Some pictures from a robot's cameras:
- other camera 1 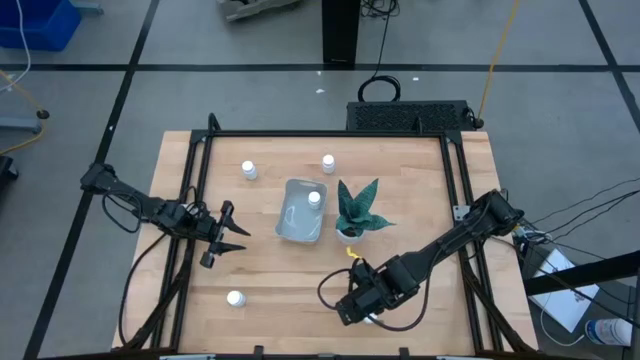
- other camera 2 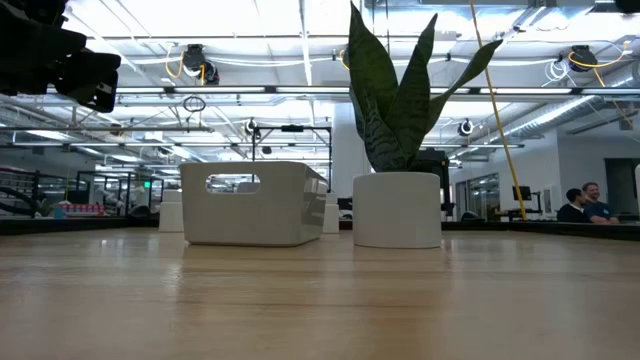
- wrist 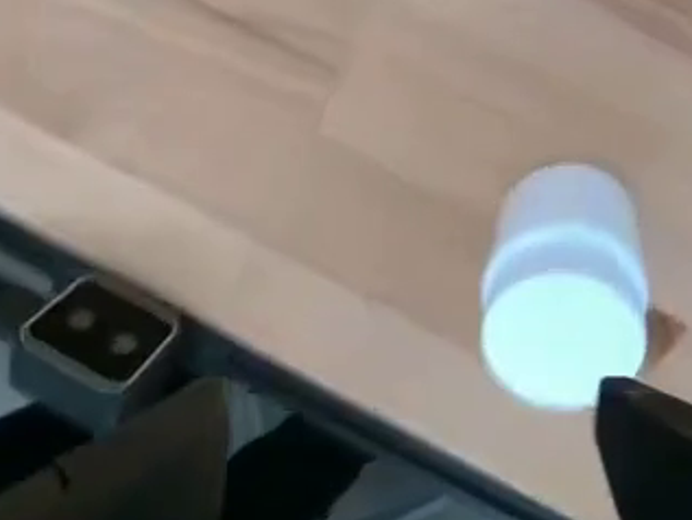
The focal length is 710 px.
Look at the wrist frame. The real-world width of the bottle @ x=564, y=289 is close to 37 mm.
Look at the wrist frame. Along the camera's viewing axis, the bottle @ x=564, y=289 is 150 mm out.
